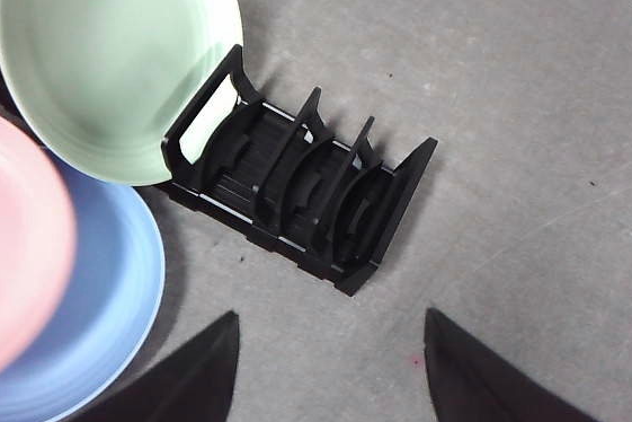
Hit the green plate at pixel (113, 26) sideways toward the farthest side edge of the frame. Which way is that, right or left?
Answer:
Right
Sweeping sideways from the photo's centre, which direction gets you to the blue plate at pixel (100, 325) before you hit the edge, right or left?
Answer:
Left
